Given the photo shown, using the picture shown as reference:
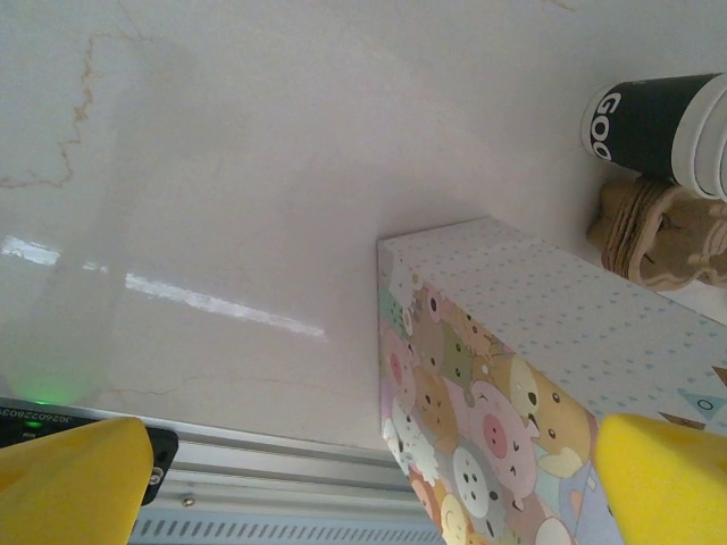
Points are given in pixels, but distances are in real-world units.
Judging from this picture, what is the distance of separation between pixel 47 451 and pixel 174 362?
0.894ft

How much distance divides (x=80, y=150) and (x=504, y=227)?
0.968 ft

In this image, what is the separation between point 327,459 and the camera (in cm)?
43.0

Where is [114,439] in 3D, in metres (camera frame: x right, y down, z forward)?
(-0.047, 0.032, 0.083)

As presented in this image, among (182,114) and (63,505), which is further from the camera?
(182,114)

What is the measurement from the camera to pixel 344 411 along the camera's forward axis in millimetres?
414

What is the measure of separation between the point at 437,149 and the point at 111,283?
0.250 m

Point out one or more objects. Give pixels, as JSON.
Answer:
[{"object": "dark band", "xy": [658, 126]}]

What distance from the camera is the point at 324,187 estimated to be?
1.054ft

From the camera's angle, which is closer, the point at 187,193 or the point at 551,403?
the point at 551,403

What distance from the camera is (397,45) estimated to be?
11.86 inches

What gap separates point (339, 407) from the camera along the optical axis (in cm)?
40.9

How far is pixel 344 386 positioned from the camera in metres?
0.402

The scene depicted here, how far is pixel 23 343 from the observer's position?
287mm

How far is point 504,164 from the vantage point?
0.372 m

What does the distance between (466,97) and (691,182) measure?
0.554 feet

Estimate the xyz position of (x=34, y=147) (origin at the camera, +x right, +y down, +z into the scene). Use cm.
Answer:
(-18.5, -7.0, 24.8)

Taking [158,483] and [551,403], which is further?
[158,483]
